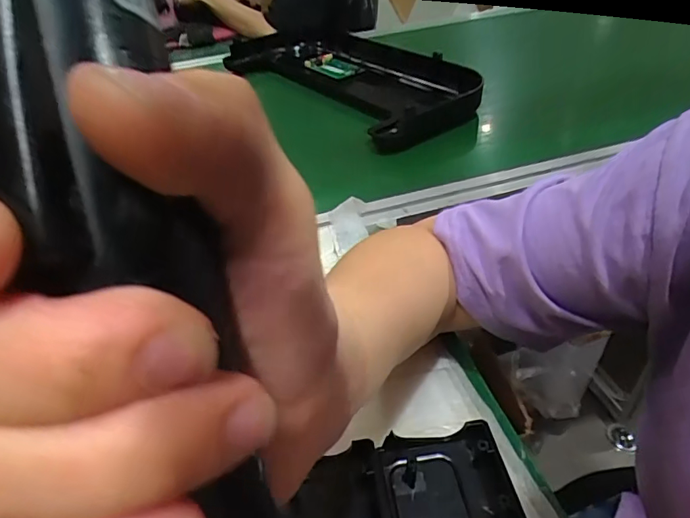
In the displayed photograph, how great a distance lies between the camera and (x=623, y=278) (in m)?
0.23

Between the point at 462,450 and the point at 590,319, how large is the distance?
0.351 feet

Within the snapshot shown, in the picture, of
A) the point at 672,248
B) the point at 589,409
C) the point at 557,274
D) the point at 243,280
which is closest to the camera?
the point at 243,280

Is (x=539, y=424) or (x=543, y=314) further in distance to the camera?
(x=539, y=424)

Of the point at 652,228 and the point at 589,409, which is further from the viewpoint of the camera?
the point at 589,409

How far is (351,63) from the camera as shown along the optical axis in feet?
2.77

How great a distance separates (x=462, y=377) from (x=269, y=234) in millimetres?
266

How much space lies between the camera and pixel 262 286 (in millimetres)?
102

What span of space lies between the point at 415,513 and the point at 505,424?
0.09m

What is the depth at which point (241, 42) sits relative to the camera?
89.8cm

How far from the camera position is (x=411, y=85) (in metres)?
0.74

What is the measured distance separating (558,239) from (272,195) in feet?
0.67

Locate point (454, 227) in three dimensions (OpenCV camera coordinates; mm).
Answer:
(71, -21, 304)

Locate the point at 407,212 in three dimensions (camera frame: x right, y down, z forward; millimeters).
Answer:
(64, -48, 488)

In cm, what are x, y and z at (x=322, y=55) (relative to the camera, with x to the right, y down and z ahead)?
(-4.0, -37.0, 85.7)

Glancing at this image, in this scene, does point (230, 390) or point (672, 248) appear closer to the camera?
point (230, 390)

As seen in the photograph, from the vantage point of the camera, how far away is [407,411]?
0.31 m

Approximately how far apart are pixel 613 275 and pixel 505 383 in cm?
70.9

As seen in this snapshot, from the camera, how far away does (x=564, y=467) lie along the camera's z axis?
1.07m

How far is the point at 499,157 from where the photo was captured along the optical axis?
126.7 centimetres

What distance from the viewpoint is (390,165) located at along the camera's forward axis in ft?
1.99

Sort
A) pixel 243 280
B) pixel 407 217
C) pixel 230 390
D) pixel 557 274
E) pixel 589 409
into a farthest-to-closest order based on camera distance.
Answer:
pixel 589 409 → pixel 407 217 → pixel 557 274 → pixel 243 280 → pixel 230 390

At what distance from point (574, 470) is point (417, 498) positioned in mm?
1004
